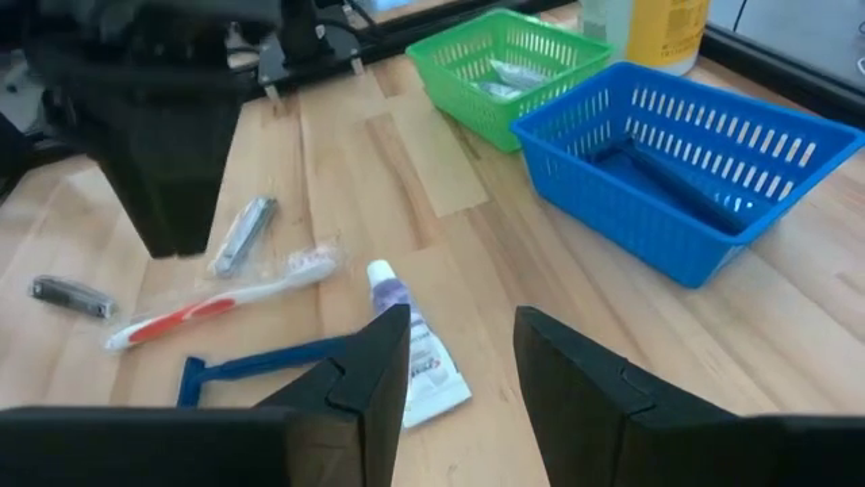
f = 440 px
Input: In the gripper's frame of reference, is the green basket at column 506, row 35 up or down from the jaws' axis, and how much, in cm? Just the number. Positive means up.
Output: 9.8
Input: In the gripper's frame of reference, is the small white toothpaste tube at column 439, row 391 up or down from the jaws' axis, and how much, in cm? Just the number. Use signs: + is up.
Output: -9.0
Input: Would the small white toothpaste tube at column 439, row 391 remain out ahead of the end effector after it moves 5.6 cm forward? Reply YES or NO.
Output: YES
Input: Would the gripper still be short of the green basket after advancing 20 cm in the direction it points? Reply YES or NO.
Output: YES
Input: What side-to-side motion aligns the claw with the small white toothpaste tube at column 439, row 391, in cm? Just the number. Count right as positive.
Output: -0.5
Input: How far does the green basket sit to either side of the jaws, in cm? Just the number. Use signs: + is right.
Output: 6.4
